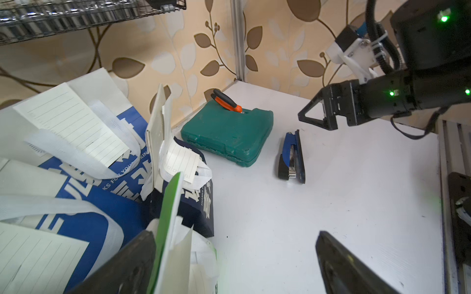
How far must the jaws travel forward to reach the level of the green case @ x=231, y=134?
About 35.8 cm.
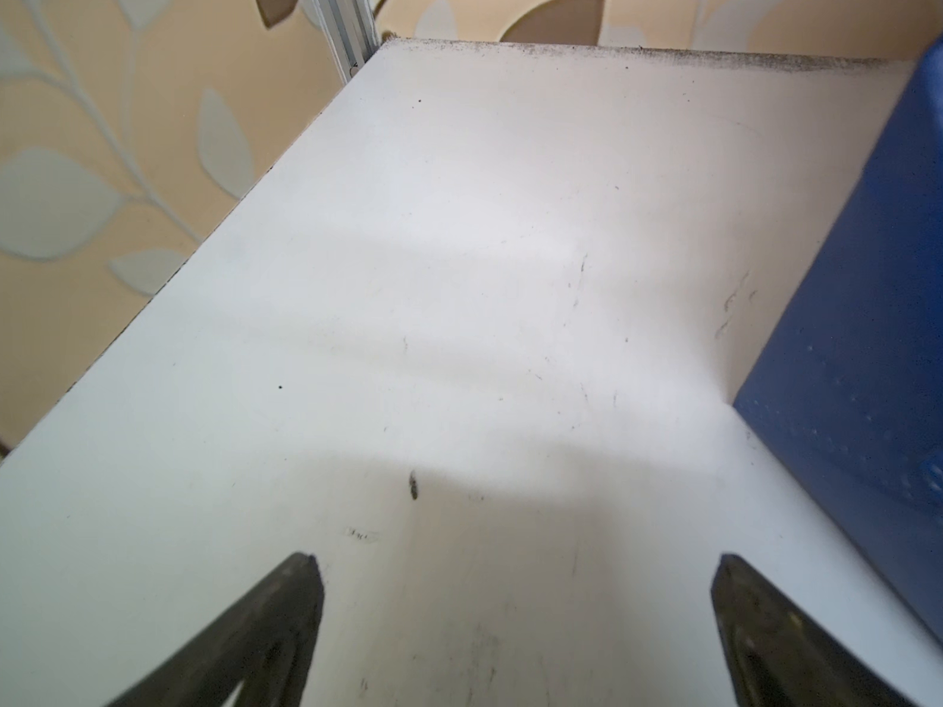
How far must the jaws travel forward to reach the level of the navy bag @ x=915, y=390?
About 1.0 cm.
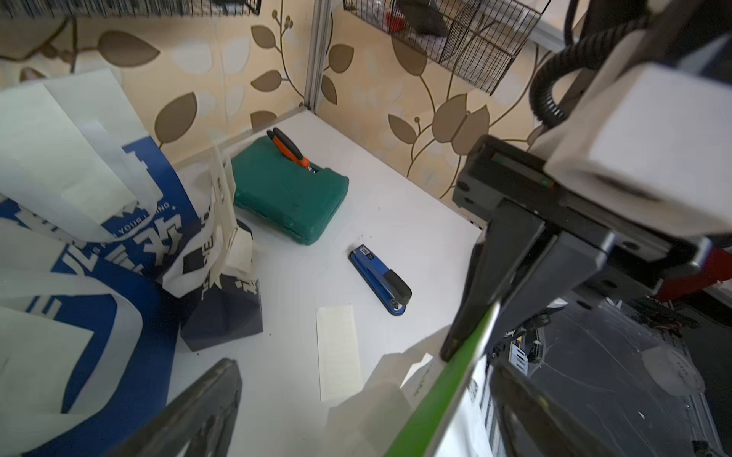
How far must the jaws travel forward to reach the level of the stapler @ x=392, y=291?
About 32.6 cm.
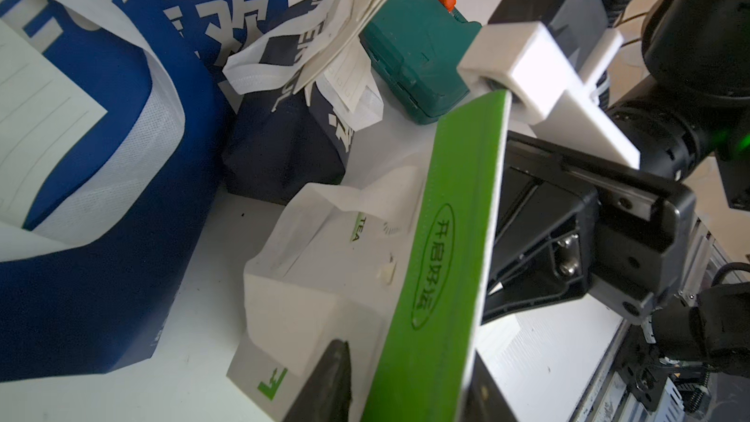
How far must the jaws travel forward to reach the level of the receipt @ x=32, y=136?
About 7.7 cm.
